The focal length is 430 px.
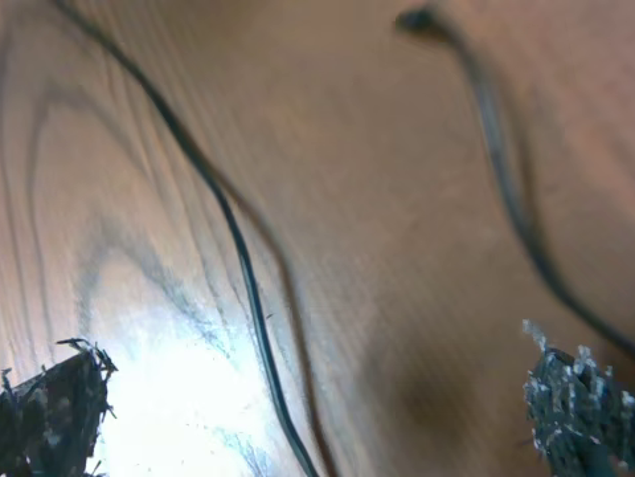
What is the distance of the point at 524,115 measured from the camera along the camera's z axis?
0.689 feet

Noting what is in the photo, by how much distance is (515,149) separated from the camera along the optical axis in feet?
0.68

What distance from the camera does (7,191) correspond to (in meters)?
0.25

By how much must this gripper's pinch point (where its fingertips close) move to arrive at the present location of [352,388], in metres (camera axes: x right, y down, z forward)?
(0.018, 0.030, 0.091)

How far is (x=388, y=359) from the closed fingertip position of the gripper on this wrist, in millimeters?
99

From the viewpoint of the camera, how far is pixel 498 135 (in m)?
0.21

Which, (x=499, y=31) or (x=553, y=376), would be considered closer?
(x=553, y=376)

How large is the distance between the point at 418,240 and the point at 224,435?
124 millimetres

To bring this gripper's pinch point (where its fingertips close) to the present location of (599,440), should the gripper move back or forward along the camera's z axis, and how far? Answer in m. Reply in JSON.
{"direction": "back", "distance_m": 0.018}

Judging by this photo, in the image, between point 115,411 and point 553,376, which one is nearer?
point 553,376

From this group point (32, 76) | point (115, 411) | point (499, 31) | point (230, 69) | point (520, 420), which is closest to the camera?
point (520, 420)

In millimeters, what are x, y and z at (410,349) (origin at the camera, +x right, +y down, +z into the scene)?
(40, 48, 187)

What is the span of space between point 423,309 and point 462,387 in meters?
0.04

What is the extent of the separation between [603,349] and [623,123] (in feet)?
0.34

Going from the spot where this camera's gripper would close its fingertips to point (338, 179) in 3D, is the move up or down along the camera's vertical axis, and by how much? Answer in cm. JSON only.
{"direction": "up", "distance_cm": 6.4}

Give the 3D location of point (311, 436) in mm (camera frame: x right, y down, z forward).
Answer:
(-3, 84, 183)

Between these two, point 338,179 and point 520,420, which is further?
point 338,179

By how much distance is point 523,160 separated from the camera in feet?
0.67

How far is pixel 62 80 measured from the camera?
26.7 cm

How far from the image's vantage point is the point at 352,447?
0.587ft

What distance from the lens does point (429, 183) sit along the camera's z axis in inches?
8.18

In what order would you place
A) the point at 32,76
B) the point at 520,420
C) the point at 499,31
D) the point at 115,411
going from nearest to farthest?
the point at 520,420
the point at 115,411
the point at 499,31
the point at 32,76

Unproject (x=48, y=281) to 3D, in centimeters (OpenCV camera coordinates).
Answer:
(-14.5, 2.3, 22.6)

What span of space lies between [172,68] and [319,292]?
0.16m

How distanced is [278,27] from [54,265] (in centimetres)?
18.5

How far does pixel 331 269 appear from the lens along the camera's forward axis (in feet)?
0.67

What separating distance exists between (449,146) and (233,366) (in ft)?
0.48
